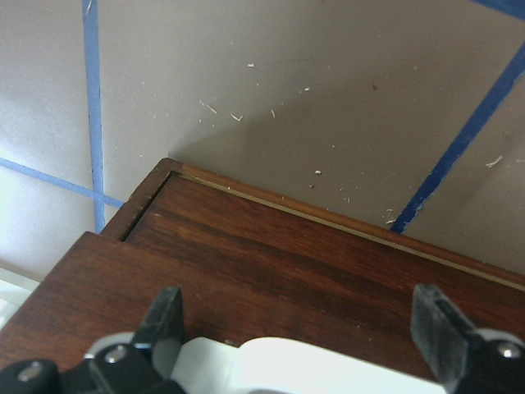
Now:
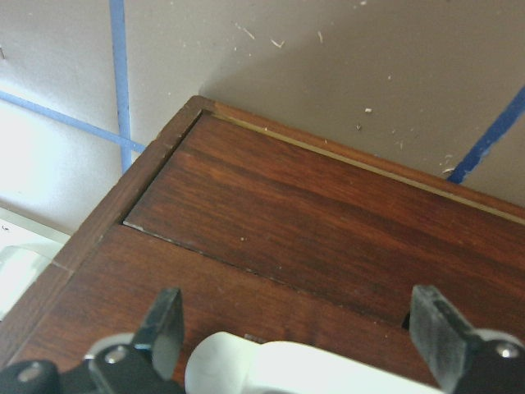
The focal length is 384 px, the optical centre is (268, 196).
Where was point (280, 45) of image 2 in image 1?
[239, 119]
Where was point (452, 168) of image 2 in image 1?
[393, 220]
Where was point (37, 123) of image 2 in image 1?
[12, 179]
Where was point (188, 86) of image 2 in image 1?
[158, 150]
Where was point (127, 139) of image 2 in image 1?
[100, 194]
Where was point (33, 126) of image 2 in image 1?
[8, 182]
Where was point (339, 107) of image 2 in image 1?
[293, 169]
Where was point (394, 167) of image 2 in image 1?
[344, 220]
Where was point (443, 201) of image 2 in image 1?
[386, 250]
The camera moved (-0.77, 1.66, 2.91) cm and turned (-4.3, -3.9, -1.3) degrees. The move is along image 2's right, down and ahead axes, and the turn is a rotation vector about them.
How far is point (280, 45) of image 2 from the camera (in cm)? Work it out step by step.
In image 1: (239, 119)
Lens distortion: small
Corrected for the turn = (239, 119) rotated by (4.3, 3.9, 1.3) degrees = (267, 88)
Disparity in y = 88 − 45 = 43 px
Pixels from centre = 88 − 196 = -108 px
Depth = (focal length × move down − pixels from centre × move ahead) / disparity = (384 × 1.66 − (-108) × 2.91) / 43 = (637.44 − (-314.28)) / 43 = 951.72 / 43 = 22.1 cm
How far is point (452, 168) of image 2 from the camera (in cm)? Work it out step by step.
In image 1: (393, 220)
Lens distortion: small
Corrected for the turn = (393, 220) rotated by (4.3, 3.9, 1.3) degrees = (422, 195)
Disparity in x = 422 − 452 = -30 px
Pixels from centre = 422 − 268 = 154 px
Depth = (focal length × move right − pixels from centre × move ahead) / disparity = (384 × (-0.77) − 154 × 2.91) / (-30) = (-295.68 − 448.14) / (-30) = -743.82 / (-30) = 24.8 cm
